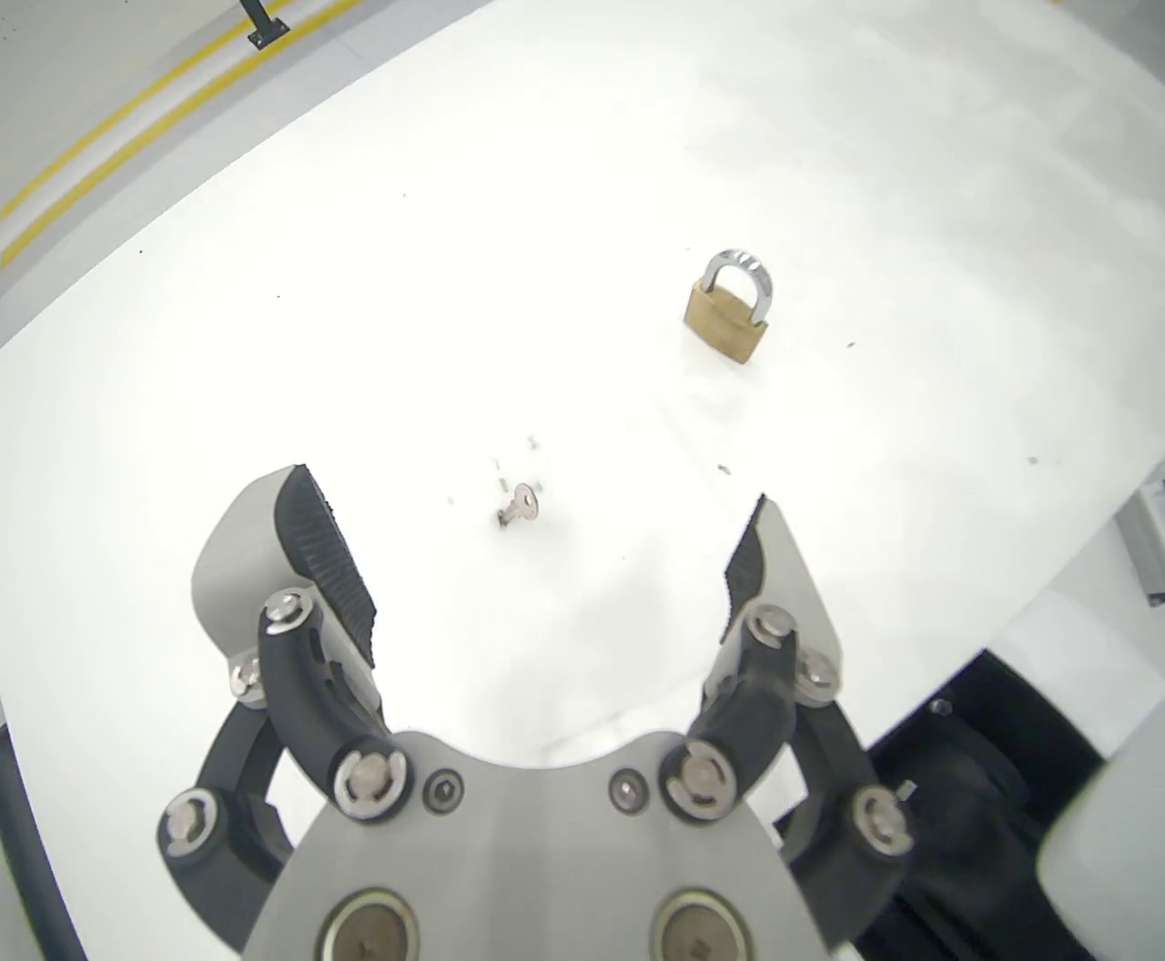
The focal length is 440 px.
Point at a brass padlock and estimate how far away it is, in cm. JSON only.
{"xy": [717, 315], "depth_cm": 22.6}
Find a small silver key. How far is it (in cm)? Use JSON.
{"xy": [523, 505], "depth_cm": 23.2}
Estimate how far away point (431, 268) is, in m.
0.289
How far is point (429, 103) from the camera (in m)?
0.336
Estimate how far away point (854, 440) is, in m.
0.227
